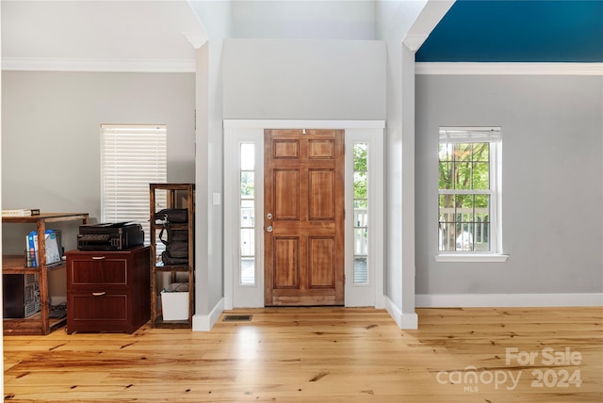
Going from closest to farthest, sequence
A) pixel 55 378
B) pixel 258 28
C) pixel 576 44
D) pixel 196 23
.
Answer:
pixel 55 378 < pixel 196 23 < pixel 576 44 < pixel 258 28

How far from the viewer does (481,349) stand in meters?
3.05

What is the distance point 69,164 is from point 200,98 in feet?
6.14

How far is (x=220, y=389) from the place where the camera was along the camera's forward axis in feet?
8.10

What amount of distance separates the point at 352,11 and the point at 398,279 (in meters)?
3.30

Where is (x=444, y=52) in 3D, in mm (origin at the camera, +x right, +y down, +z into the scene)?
(1538, -1610, 3879)

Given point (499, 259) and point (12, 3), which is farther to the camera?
point (499, 259)

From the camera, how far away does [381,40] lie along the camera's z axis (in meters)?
4.21

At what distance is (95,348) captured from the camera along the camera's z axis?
311 centimetres

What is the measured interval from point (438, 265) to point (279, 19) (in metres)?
3.58

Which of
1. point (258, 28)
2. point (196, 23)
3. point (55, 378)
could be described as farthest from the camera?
point (258, 28)

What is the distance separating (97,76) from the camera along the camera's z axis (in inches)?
163

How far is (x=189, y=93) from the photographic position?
4164mm

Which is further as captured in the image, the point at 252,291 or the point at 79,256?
the point at 252,291

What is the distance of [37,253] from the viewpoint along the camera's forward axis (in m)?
3.47

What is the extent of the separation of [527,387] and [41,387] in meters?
3.39

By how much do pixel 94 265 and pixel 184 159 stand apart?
4.79 ft

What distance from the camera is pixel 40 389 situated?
2.49 meters

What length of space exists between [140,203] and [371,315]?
115 inches

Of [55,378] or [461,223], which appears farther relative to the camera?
[461,223]

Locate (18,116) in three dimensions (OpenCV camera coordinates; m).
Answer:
(-3.23, -0.97, 4.11)

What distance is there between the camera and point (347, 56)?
409 centimetres

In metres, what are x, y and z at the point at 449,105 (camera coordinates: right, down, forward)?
(1.73, -1.12, 4.20)
